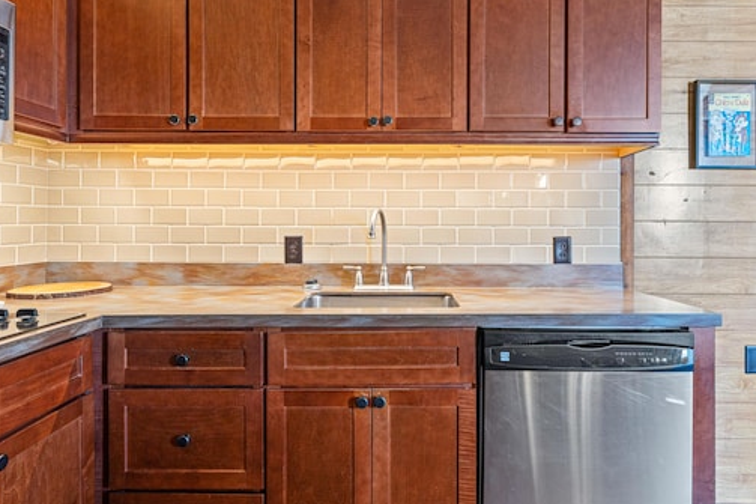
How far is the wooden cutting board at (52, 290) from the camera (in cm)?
212.6
